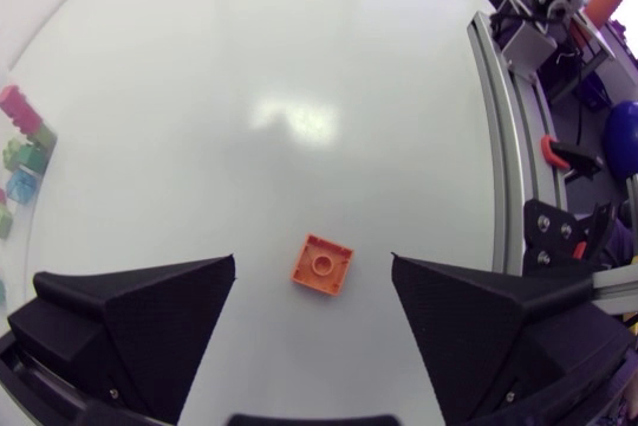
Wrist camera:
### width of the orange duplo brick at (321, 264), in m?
Roughly 0.032 metres

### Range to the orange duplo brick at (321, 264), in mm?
Roughly 171 millimetres

